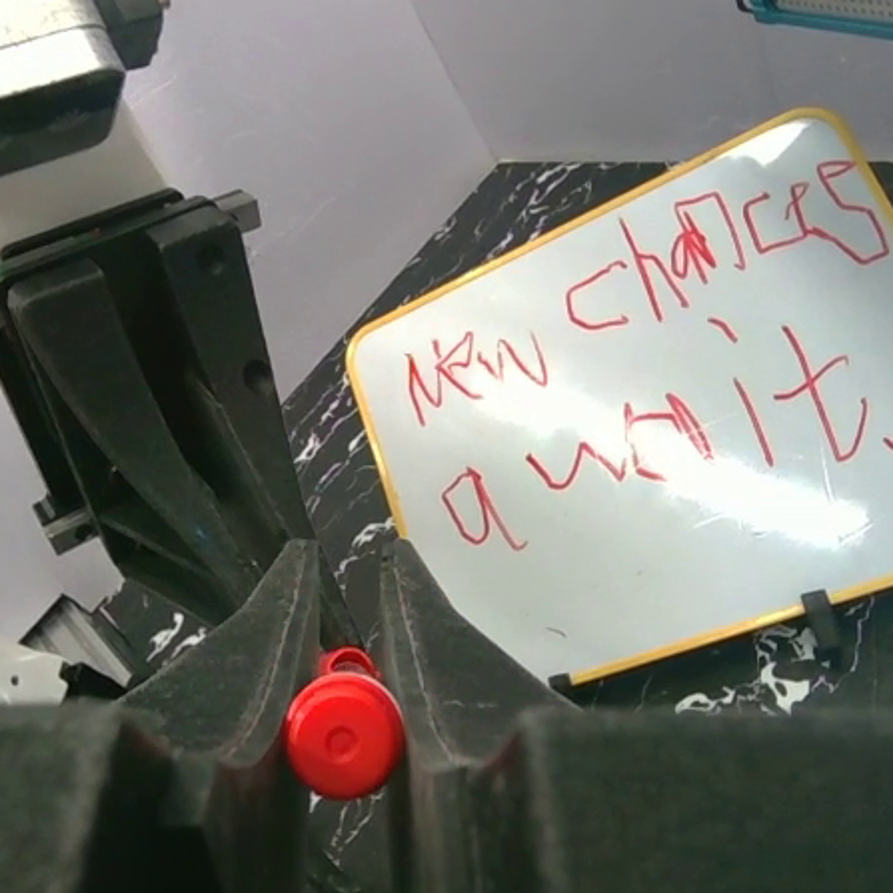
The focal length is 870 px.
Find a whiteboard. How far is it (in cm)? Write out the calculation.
Location: (692, 428)
Edge pixels: (579, 220), (780, 619)
Apparent span = √((780 - 579)² + (619 - 220)²) = 447 px
Physical span ≈ 27.5 cm
Depth = focal length · physical span / apparent span = 870 · 27.5 / 447 = 53.5 cm
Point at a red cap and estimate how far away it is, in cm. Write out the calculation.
Location: (344, 732)
Edge pixels: (345, 674), (345, 798)
Apparent span = 798 - 674 = 124 px
Physical span ≈ 1.2 cm
Depth = focal length · physical span / apparent span = 870 · 1.2 / 124 = 8.4 cm
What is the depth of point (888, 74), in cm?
67.3
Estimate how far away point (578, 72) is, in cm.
89.4
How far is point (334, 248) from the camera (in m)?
1.010
